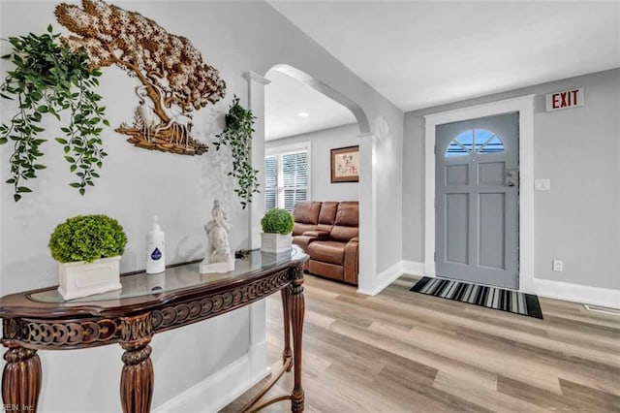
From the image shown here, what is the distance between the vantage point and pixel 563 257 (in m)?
2.88

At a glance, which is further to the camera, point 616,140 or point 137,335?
point 616,140

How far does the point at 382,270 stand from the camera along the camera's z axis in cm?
332

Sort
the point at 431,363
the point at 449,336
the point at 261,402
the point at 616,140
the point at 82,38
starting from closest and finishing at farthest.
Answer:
the point at 82,38 < the point at 261,402 < the point at 431,363 < the point at 449,336 < the point at 616,140

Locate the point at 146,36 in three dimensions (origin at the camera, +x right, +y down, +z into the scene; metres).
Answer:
(-0.71, -0.74, 1.18)

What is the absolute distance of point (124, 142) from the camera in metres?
1.12

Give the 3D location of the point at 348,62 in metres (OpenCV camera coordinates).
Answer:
(0.35, -1.30, 2.46)

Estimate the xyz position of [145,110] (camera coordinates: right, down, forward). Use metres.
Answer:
(-0.70, -0.41, 1.16)

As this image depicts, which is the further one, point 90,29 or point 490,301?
point 490,301

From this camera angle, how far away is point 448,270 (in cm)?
353

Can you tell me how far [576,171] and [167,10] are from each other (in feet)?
12.3

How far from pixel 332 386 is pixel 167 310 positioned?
1.19 meters

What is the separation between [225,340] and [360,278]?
2004 mm

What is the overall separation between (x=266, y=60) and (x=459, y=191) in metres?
2.84

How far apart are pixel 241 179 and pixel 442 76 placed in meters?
2.39

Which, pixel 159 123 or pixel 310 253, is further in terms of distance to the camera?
pixel 310 253

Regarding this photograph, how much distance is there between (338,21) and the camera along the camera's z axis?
1.89 metres

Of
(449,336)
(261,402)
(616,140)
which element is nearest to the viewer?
(261,402)

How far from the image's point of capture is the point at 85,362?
103 centimetres

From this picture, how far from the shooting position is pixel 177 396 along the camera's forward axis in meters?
1.29

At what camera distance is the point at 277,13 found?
178 cm

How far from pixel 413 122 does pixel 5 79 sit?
386 centimetres

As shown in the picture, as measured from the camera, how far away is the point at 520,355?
191cm
